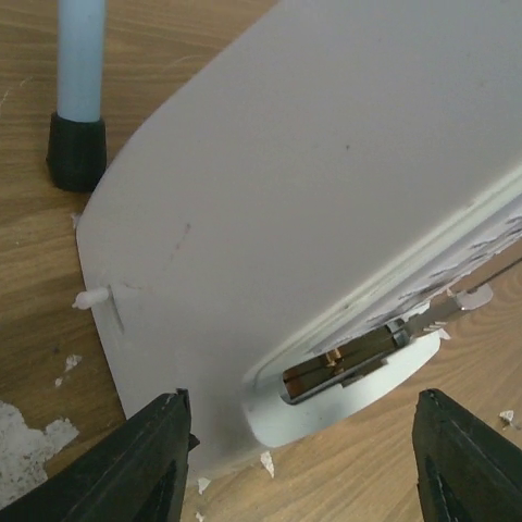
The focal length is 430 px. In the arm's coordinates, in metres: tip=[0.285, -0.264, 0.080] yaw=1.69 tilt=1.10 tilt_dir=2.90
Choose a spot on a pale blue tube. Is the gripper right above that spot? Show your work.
Pale blue tube: pixel (81, 16)
Spot straight below the gripper: (285, 423)
Gap right in the image: about -0.070 m
Gap up in the image: about 0.112 m
Image right, in the arm's axes = (cos(yaw), sin(yaw)) = (cos(1.69), sin(1.69)) = (-0.119, 0.993)
Image up, in the arm's axes = (-sin(yaw), cos(yaw)) = (-0.993, -0.119)
Move = gap right * image right + gap up * image up = -0.070 * (-0.119, 0.993) + 0.112 * (-0.993, -0.119) = (-0.103, -0.083) m
Target = tip + move = (0.285, -0.264) + (-0.103, -0.083) = (0.182, -0.347) m
Length of the move = sqrt((-0.103)^2 + (-0.083)^2) = 0.132 m
Lined up (within 0.02 m)? 0.132 >= 0.02, so no
